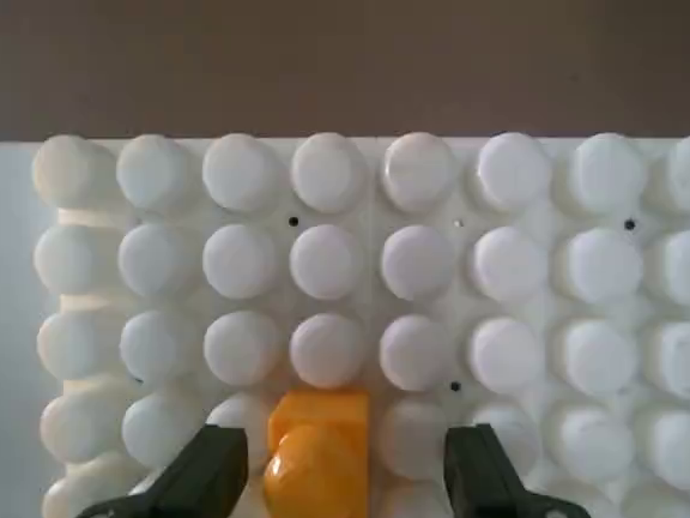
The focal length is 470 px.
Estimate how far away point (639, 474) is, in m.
0.17
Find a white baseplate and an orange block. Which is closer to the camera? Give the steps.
White baseplate: pixel (525, 284), depth ≈ 15.9 cm
Orange block: pixel (315, 479), depth ≈ 12.8 cm
Comparison: 12.8 < 15.9
Closer to the camera: orange block
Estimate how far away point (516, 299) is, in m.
0.16
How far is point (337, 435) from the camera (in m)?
0.14
